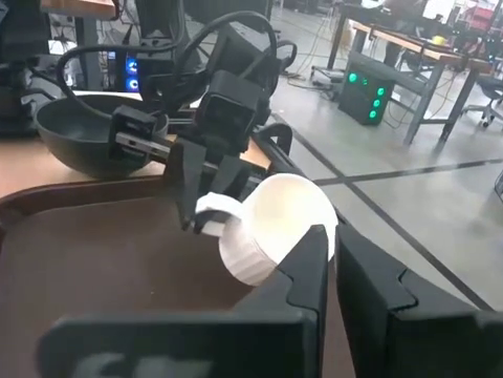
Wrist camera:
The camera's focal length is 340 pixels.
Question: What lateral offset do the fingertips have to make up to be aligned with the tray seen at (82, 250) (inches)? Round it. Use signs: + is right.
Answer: -9

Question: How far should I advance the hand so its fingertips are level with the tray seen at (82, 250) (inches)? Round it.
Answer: 8

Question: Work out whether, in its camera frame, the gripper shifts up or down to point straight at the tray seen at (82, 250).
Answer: down

